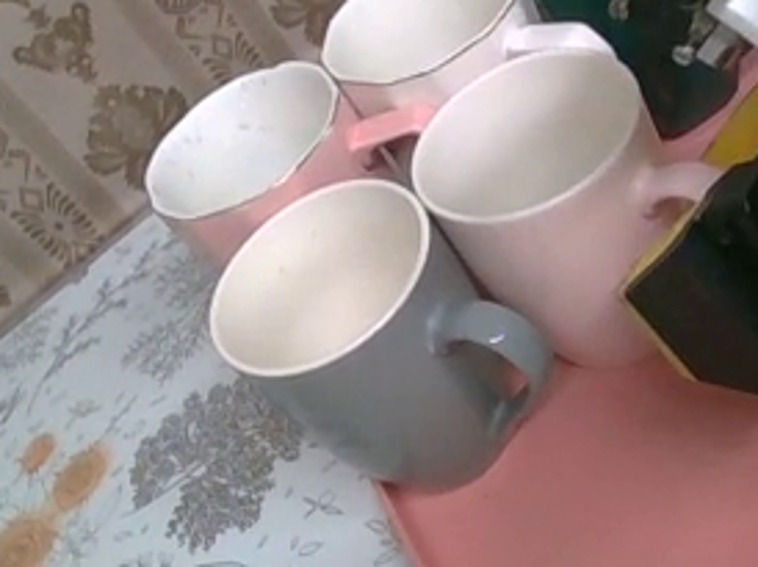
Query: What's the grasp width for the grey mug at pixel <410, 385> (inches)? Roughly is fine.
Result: I'd put it at 3 inches.
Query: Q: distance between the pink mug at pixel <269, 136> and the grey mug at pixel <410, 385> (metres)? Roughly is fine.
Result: Estimated: 0.14 metres.
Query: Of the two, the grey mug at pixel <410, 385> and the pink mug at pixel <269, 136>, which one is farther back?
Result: Looks like the pink mug.
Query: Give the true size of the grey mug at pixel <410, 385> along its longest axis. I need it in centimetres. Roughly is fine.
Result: It's 12 centimetres long.
